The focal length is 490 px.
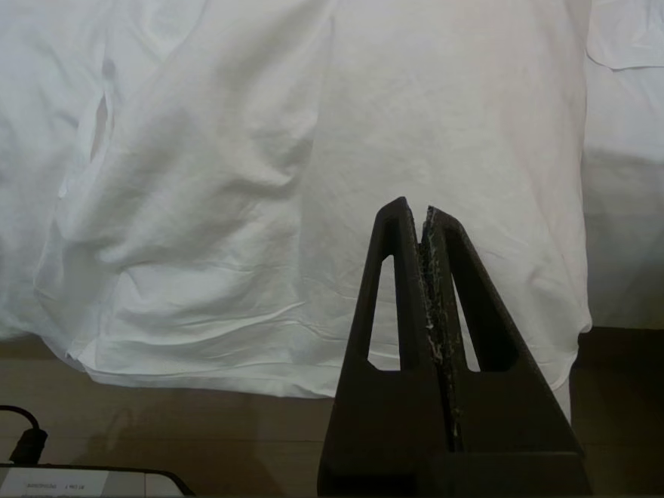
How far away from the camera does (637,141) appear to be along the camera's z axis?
13.72 inches

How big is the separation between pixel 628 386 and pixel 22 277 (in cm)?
83.9

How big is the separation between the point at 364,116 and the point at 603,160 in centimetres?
20.9

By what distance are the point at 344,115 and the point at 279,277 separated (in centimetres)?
11.6

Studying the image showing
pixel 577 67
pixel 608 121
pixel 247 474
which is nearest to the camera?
pixel 577 67

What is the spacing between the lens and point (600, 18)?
0.385 metres

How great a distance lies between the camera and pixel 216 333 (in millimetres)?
349

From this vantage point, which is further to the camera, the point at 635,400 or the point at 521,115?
the point at 635,400

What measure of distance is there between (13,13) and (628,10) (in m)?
0.488

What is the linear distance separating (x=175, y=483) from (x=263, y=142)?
39.5 cm

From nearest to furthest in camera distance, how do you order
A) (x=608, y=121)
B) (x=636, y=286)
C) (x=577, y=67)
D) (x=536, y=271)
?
(x=536, y=271) < (x=577, y=67) < (x=608, y=121) < (x=636, y=286)

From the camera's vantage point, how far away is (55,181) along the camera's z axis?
0.370 meters

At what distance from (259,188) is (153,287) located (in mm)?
105

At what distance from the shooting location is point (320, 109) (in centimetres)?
28.2

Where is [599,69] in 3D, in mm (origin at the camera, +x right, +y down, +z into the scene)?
(214, -144, 368)

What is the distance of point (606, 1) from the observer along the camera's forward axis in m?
0.391

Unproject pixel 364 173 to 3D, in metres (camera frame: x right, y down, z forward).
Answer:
(0.019, -0.042, 0.274)

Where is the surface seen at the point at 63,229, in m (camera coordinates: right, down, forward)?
(-0.172, -0.013, 0.336)

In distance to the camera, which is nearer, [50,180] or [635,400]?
[50,180]

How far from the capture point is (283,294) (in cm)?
33.9

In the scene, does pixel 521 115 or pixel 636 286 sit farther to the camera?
pixel 636 286

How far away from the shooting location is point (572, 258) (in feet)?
0.859

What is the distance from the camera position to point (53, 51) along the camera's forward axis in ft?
1.230
